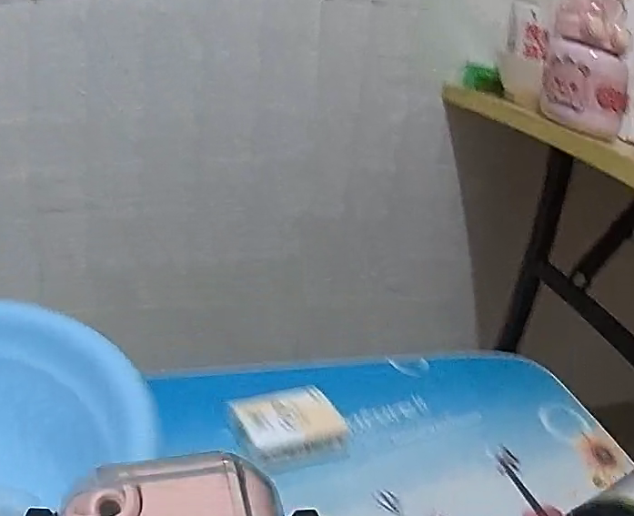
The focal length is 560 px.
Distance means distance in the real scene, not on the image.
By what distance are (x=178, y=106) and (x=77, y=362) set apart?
54.3 centimetres

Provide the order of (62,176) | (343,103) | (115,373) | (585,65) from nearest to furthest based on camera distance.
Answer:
(115,373), (585,65), (62,176), (343,103)

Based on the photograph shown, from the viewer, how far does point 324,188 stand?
2.754ft

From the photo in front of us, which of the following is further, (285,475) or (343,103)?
(343,103)

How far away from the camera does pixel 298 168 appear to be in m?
0.814

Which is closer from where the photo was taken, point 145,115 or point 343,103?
point 145,115

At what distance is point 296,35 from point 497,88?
0.296m

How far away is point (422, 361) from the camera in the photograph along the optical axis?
466 millimetres

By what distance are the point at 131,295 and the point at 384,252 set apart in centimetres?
40.8

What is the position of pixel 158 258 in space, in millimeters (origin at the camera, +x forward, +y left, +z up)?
(801, 231, 3)

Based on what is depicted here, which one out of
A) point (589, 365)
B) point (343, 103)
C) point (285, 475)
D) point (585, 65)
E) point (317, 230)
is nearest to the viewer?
point (285, 475)

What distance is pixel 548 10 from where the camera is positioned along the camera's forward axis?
76.6cm

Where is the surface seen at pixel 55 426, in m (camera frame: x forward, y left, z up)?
(0.258, 0.135, -0.086)

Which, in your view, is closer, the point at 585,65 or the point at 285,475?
the point at 285,475

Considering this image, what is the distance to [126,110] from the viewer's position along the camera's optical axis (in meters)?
0.701

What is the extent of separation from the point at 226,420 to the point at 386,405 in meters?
0.120

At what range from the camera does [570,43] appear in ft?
1.883

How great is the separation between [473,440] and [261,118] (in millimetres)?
536

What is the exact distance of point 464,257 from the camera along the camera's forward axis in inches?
38.12

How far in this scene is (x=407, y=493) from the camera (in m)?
0.318

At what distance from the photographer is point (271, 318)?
2.963ft

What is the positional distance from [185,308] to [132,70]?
1.213ft

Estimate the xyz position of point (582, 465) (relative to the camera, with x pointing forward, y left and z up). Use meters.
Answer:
(0.368, -0.208, -0.138)
